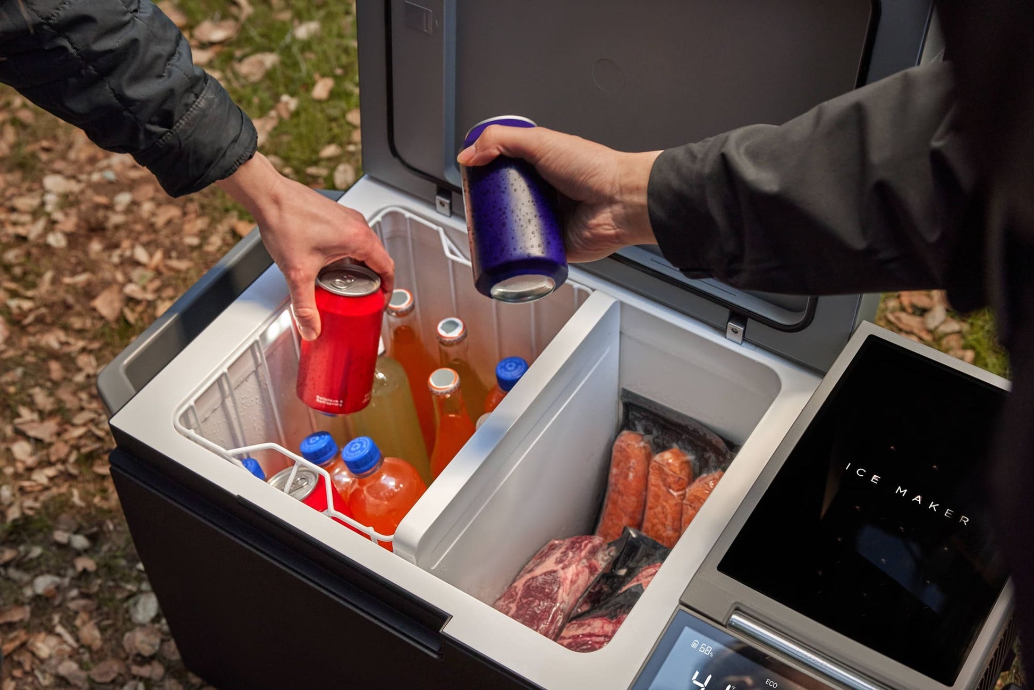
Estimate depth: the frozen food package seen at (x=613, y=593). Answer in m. 1.094 m
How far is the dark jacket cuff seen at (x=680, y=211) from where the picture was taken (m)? 1.005 m
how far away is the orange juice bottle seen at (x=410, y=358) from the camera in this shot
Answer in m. 1.281 m
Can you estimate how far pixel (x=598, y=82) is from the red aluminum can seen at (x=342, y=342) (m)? 0.261 m
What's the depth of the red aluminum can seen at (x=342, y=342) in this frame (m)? 1.099 m
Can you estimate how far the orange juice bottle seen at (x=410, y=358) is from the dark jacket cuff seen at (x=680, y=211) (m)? 0.354 m
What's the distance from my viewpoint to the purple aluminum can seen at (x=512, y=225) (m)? 0.994 m
